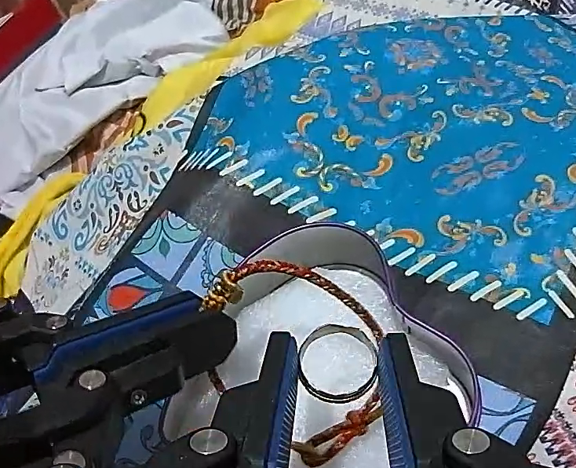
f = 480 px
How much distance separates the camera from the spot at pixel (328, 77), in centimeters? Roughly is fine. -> 26 cm
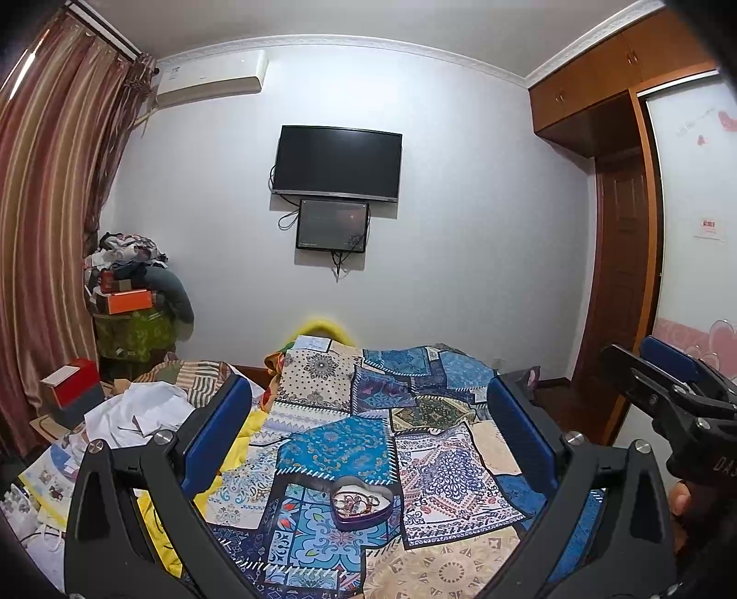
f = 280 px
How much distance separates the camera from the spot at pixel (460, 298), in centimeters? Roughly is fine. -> 179 cm
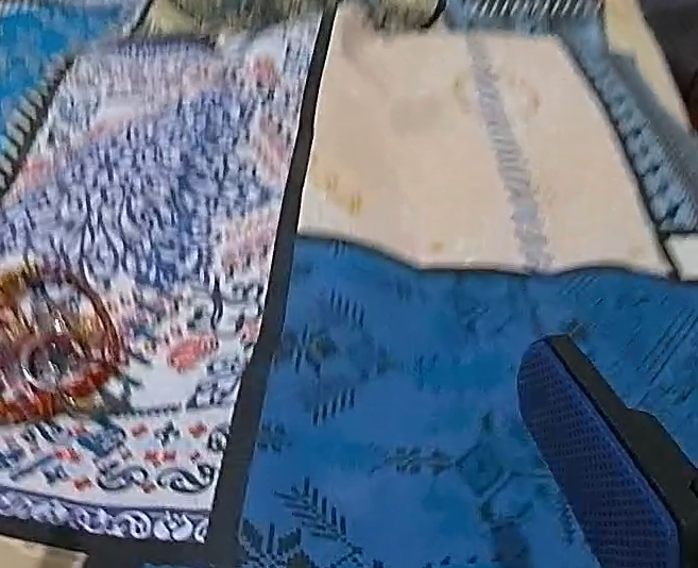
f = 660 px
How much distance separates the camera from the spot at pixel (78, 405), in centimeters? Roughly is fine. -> 19 cm
